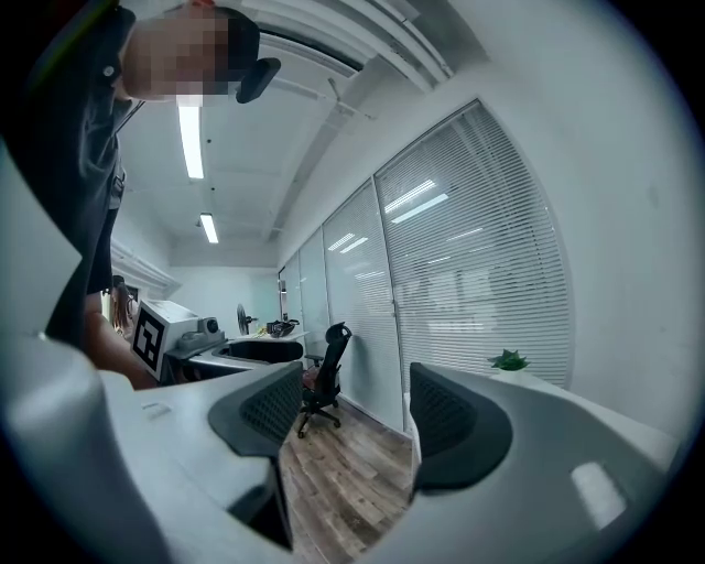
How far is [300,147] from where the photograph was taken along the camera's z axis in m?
1.963

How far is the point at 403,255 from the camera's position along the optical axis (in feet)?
4.091

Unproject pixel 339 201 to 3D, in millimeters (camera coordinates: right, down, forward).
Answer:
(-154, -993, 1948)

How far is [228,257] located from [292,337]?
11.310ft

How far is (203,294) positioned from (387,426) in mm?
5064

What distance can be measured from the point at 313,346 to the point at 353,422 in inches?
59.92

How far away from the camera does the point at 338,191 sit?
1.971 meters

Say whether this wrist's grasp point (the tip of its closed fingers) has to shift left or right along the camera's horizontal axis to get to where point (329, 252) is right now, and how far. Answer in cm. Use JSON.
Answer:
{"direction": "left", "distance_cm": 29.2}

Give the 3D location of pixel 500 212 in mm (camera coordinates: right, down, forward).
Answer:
(799, -371, 683)

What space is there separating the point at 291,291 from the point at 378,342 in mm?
2859

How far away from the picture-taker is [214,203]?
274.7cm

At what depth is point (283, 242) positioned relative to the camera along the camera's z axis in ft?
13.862

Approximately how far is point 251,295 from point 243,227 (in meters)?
1.916

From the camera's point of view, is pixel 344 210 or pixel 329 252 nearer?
pixel 344 210

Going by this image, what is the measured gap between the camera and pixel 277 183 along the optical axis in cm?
280.1

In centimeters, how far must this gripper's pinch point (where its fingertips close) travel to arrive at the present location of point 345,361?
204.0

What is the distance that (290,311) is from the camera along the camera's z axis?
393.5 centimetres

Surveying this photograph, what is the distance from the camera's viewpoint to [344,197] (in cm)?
187.2

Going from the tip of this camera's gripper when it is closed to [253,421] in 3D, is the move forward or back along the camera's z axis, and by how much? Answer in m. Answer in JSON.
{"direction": "back", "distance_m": 0.058}

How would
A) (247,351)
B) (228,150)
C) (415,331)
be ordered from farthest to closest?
(228,150), (415,331), (247,351)

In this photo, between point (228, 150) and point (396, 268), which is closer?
point (396, 268)

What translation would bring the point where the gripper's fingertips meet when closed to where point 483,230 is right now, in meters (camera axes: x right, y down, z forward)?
(0.742, -0.335, 0.669)

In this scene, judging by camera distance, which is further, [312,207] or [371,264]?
[312,207]

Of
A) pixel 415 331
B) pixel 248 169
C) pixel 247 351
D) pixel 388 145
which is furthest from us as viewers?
pixel 248 169

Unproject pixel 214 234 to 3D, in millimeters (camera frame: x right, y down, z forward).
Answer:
(-2955, -1005, 2901)

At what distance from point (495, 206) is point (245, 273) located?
5.267m

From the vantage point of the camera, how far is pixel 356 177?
1.673 metres
